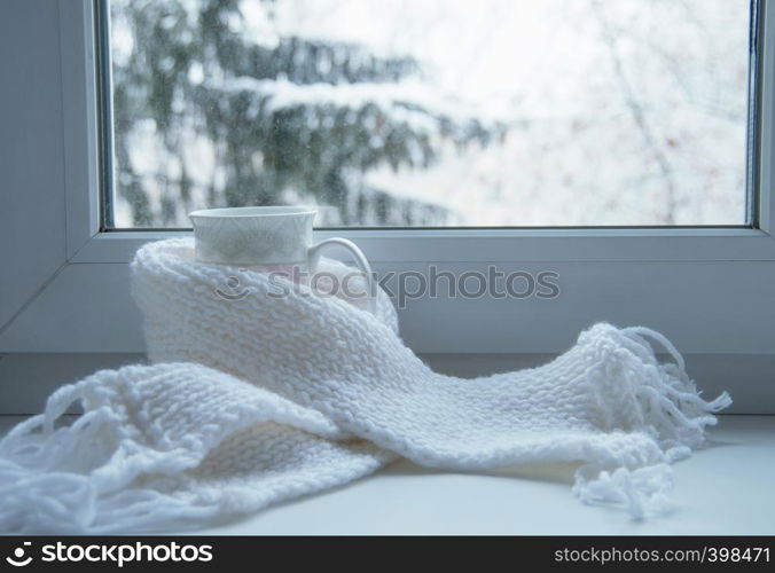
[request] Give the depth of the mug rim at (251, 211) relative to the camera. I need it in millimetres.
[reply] 963 millimetres
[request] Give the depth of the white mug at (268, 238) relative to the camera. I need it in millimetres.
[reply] 908 millimetres
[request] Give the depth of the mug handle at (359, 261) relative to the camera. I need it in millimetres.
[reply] 946 millimetres
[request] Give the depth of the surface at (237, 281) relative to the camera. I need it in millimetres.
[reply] 880 millimetres
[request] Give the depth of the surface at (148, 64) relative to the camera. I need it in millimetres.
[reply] 1011 millimetres
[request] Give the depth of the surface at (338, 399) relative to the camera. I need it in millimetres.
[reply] 865 millimetres
